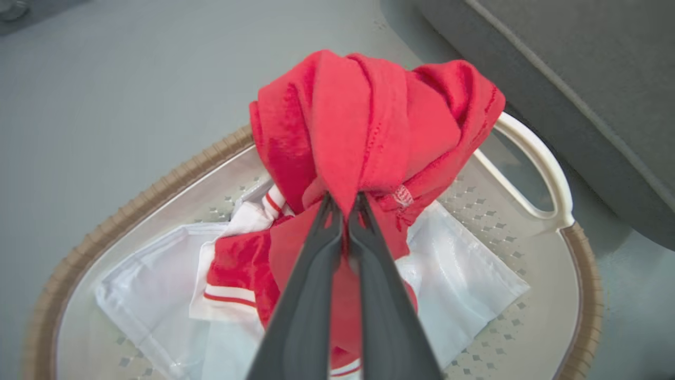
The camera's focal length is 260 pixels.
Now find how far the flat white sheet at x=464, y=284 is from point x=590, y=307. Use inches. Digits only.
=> 3.5
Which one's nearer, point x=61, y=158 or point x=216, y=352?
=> point x=216, y=352
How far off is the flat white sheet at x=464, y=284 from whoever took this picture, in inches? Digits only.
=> 8.7
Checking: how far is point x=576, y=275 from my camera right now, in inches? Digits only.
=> 6.3
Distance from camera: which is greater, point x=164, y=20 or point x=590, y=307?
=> point x=164, y=20
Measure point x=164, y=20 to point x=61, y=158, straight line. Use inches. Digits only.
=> 8.9
